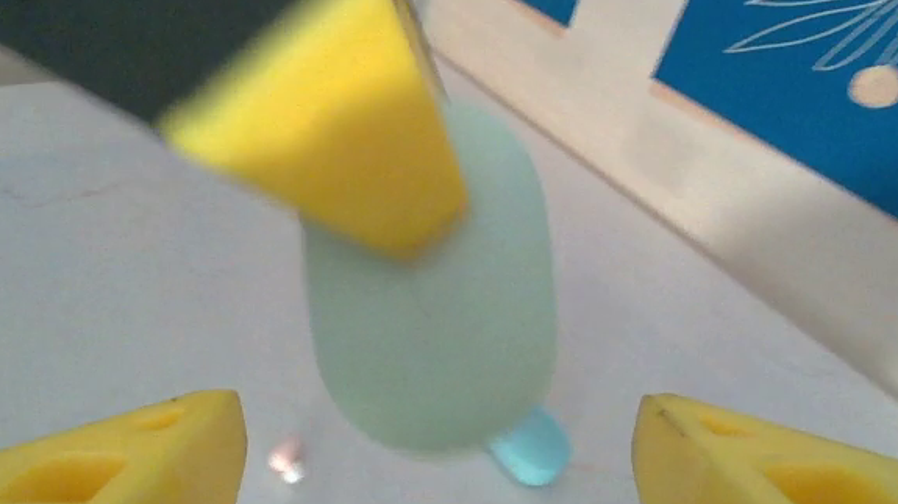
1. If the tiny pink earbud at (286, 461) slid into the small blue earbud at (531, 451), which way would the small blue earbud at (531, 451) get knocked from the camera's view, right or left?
right
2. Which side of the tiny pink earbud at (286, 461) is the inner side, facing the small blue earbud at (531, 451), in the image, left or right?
right
